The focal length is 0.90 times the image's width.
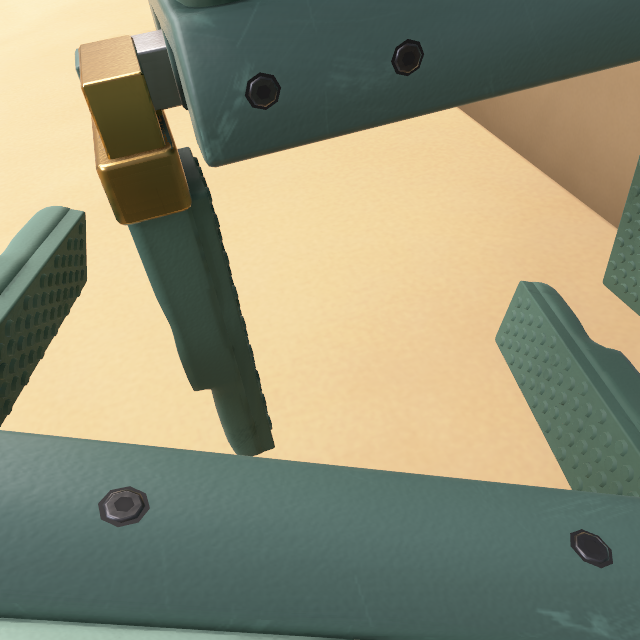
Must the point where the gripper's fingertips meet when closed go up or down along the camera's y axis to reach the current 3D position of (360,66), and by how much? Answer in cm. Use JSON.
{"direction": "up", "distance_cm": 2.4}

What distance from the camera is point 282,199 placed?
56.1cm

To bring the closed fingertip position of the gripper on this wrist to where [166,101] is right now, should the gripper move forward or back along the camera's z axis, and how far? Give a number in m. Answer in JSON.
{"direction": "back", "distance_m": 0.054}

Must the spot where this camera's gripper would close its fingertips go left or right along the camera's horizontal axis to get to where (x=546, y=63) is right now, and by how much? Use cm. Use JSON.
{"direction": "right", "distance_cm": 3.7}

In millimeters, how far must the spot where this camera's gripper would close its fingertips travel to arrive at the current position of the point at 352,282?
310

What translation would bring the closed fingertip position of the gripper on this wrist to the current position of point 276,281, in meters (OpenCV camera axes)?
(-0.032, -0.021, 0.318)

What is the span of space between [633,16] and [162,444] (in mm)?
335

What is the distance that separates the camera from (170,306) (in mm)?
109

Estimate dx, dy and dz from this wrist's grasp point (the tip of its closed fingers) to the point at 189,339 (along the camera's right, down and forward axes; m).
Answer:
(-0.023, 0.014, -0.036)

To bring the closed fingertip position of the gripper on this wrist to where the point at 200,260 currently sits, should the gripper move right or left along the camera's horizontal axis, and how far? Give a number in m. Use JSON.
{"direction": "left", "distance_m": 0.018}

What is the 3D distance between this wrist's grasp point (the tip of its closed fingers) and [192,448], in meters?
0.24

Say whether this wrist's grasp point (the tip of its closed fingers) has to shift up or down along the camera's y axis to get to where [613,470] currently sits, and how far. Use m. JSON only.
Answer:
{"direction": "down", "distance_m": 0.038}

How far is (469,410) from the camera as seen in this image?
1.182 ft

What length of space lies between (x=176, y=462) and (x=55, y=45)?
3.707 feet

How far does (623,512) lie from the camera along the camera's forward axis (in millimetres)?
70

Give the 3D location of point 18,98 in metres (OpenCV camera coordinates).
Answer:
(-0.427, -0.313, 0.822)

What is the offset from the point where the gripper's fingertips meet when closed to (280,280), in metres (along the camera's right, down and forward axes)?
(-0.029, -0.022, 0.318)

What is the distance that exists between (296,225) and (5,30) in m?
0.92

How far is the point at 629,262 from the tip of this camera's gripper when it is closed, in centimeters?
9.2

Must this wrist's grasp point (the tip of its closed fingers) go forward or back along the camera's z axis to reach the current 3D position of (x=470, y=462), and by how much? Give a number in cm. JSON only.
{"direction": "forward", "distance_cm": 18.1}
